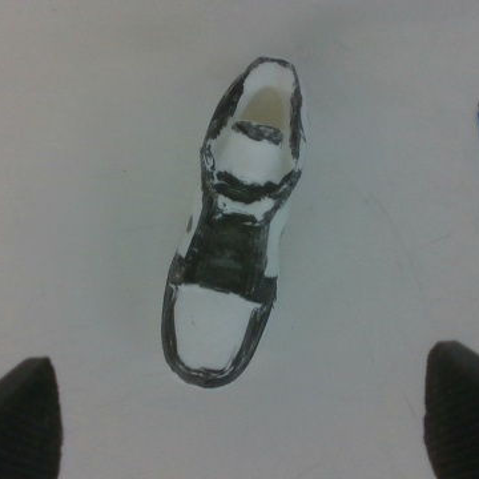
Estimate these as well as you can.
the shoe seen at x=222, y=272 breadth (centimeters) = 4.1
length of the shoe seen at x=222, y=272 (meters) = 0.154
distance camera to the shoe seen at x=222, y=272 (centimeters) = 27.3
